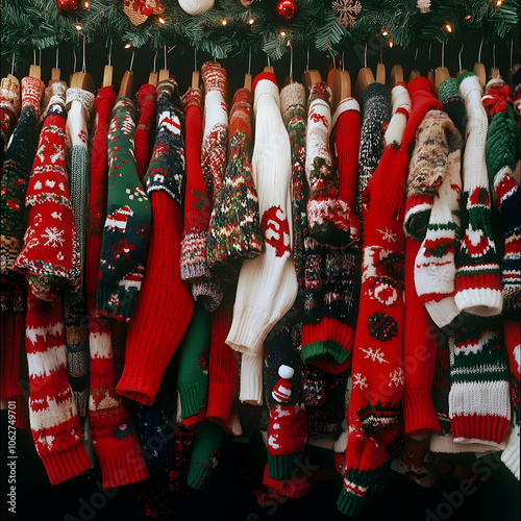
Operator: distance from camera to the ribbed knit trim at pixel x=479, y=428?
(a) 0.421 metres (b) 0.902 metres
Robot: (b)
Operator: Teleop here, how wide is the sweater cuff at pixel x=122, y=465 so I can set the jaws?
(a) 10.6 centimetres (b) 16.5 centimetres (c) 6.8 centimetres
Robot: (c)
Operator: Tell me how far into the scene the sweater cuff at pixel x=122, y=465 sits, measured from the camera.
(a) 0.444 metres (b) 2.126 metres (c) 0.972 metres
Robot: (c)
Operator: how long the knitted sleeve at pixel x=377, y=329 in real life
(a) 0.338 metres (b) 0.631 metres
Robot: (b)
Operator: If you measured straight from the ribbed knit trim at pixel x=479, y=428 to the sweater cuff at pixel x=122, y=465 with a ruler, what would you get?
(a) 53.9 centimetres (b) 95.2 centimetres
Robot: (a)
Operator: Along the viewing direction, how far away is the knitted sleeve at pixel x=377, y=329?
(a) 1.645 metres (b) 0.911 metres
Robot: (b)
